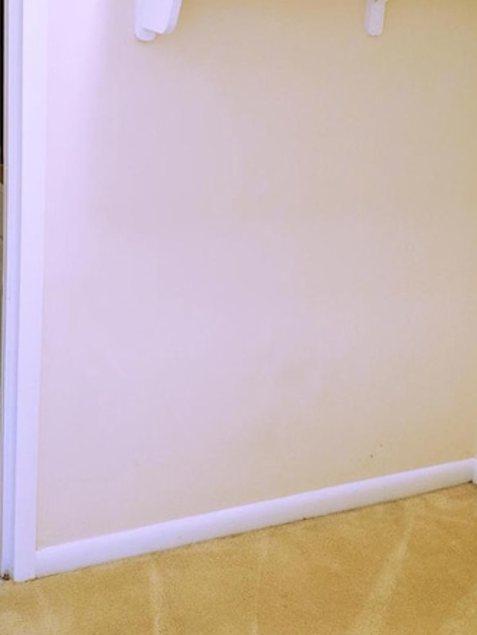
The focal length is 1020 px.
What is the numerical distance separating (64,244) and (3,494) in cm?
59

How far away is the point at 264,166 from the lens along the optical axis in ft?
7.66

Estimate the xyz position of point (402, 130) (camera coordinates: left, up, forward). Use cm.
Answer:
(-40, 46, 247)

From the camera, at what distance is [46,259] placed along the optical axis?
7.10ft

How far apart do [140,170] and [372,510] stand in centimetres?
117

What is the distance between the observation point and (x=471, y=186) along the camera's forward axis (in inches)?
104

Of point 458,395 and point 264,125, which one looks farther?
point 458,395

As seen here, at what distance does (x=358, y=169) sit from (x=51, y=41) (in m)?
0.83

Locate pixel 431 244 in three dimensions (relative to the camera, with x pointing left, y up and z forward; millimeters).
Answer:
(-502, 192, 2635)

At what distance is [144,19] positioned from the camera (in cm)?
204

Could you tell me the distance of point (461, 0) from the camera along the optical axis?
243 cm

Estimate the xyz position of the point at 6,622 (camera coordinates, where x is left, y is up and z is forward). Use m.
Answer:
(0.49, -0.64, 2.24)

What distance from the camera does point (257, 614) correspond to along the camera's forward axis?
2.34 meters

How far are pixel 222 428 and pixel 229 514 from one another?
0.78 ft

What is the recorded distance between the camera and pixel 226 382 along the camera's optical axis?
248 centimetres

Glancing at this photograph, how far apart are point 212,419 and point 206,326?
24 cm

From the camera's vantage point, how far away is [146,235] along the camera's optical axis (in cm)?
226

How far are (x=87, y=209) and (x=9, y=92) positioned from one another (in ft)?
0.97

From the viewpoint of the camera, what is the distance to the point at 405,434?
2811mm

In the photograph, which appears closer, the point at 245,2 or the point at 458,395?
the point at 245,2
